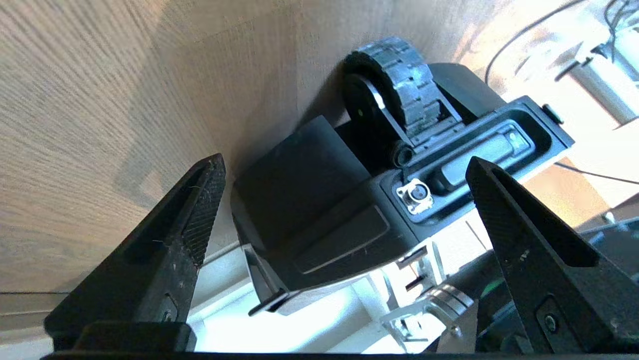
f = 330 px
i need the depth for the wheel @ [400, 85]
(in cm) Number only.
35.5
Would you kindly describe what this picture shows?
A black device with a ribbed wheel sits on a brown wood-grain surface, seen between the black jaws of a gripper, with cables and metal parts in the background.
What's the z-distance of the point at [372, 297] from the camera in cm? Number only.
108.7
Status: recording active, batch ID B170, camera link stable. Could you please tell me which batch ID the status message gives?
B170
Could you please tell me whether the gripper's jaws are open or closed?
Open
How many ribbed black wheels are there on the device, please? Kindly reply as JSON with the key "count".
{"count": 1}
